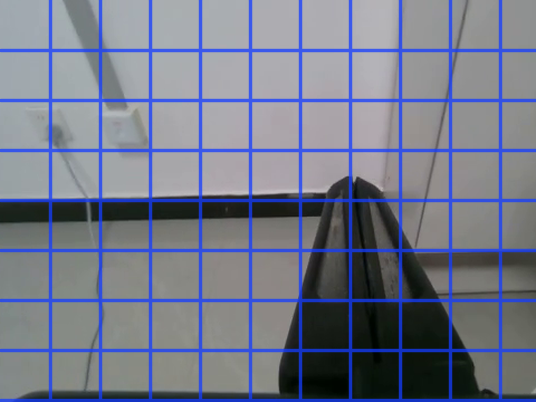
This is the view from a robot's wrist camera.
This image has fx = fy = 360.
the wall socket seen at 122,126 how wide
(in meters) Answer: roughly 0.067 metres
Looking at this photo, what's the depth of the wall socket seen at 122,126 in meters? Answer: roughly 0.651 metres
